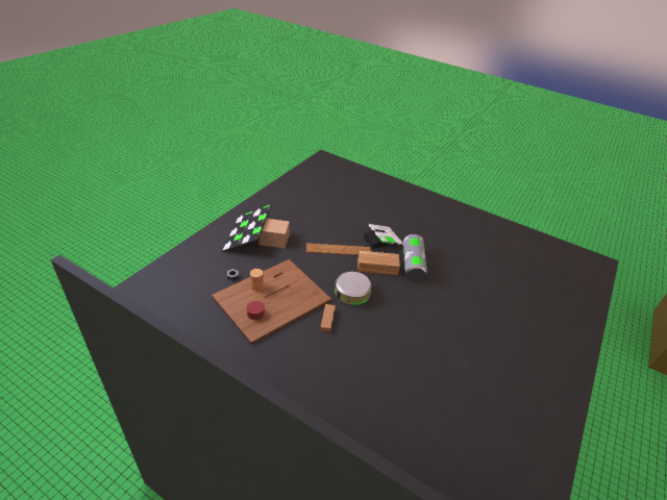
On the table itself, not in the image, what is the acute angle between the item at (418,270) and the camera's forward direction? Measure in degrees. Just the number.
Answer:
1
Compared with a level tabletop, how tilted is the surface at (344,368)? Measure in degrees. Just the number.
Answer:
0
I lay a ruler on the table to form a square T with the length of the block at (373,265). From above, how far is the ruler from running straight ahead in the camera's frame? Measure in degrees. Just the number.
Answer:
3
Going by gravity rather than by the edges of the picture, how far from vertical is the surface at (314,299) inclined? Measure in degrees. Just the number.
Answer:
89
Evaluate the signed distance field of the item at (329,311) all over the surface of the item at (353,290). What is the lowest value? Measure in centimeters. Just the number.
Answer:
3
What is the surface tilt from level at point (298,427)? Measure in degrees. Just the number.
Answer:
90
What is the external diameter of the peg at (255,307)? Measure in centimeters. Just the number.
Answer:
4
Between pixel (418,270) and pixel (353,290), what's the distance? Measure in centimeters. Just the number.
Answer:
18
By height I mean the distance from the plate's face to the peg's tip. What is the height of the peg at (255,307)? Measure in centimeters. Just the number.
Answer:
2
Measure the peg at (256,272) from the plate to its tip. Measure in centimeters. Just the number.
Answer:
4
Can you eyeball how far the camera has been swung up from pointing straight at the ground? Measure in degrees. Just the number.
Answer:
50
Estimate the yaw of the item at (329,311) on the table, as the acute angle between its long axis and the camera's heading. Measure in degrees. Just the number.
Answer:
5
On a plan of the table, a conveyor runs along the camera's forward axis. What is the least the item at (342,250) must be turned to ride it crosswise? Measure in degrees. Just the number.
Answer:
0
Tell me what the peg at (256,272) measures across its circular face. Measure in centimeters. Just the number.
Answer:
3
